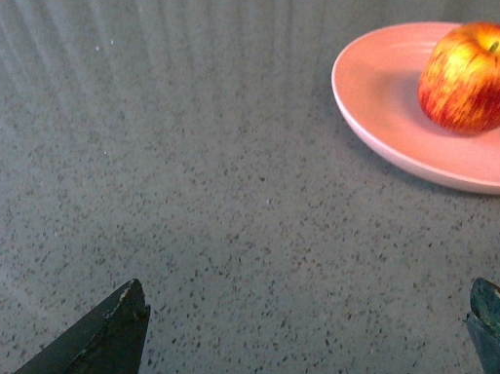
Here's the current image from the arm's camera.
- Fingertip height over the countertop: 10.1 centimetres
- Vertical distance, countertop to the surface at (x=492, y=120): 3.0 centimetres
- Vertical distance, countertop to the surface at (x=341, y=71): 2.6 centimetres
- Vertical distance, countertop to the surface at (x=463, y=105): 3.9 centimetres
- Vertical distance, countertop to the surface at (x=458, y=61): 6.1 centimetres
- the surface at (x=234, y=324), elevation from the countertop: 0.0 centimetres
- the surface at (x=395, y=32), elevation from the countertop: 2.6 centimetres
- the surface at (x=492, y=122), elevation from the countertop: 2.7 centimetres
